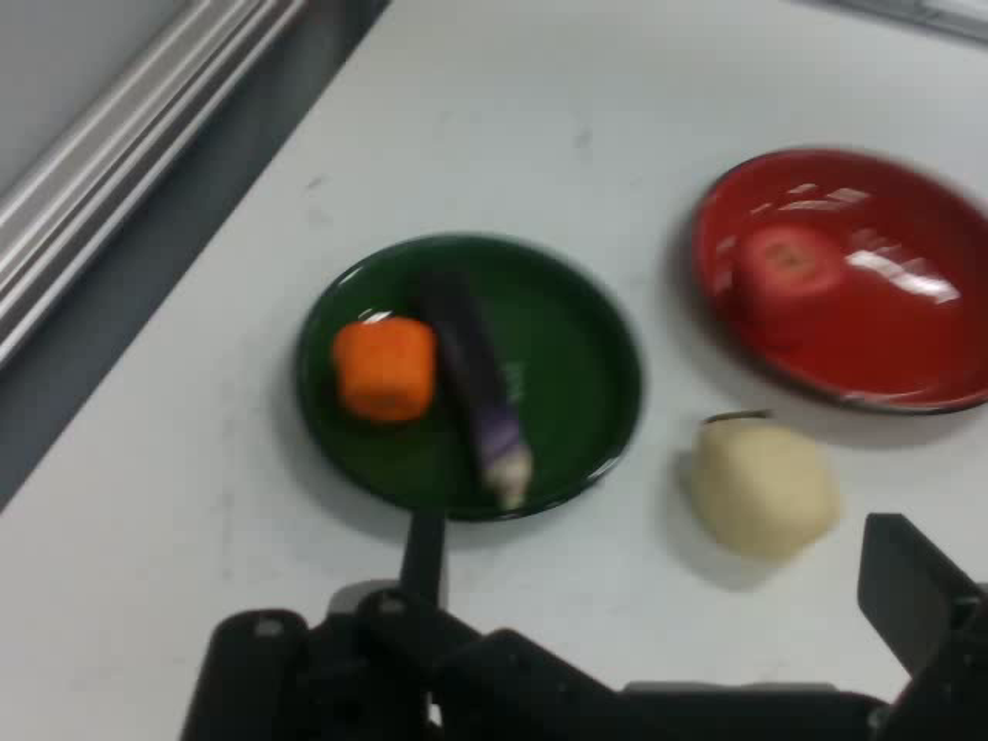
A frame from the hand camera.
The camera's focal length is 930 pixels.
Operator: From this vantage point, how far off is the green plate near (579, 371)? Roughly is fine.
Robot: Looking through the camera, the green plate near (579, 371) is about 61 cm away.
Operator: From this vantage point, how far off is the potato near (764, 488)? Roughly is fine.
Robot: Looking through the camera, the potato near (764, 488) is about 52 cm away.
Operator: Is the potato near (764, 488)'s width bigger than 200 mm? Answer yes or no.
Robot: no
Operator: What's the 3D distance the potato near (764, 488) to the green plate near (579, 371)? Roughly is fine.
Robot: Going straight from the potato near (764, 488) to the green plate near (579, 371) covers 15 cm.
